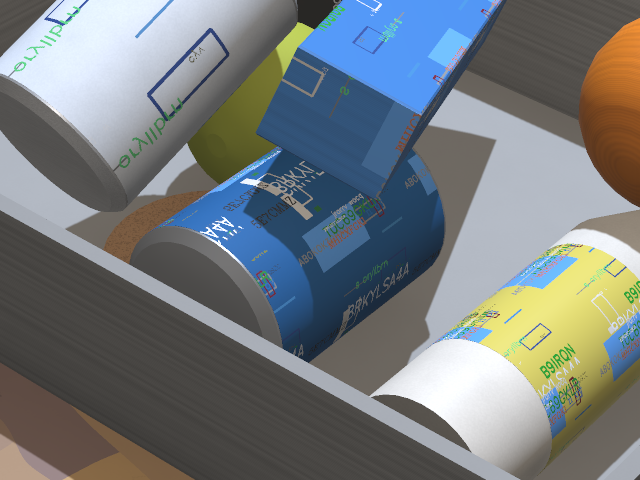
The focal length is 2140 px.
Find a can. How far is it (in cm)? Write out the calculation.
Pixel: (298, 248)
Endpoints: (246, 167), (353, 327)
Size in pixels = √((353 − 246)² + (327 − 167)²) = 192 px
True size ≈ 7.3 cm
Distance = focal length × true size / size in pixels = 2140 × 7.3 / 192 = 81.4 cm
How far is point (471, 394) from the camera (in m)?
0.73
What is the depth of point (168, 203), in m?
0.90
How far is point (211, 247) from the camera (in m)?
0.76
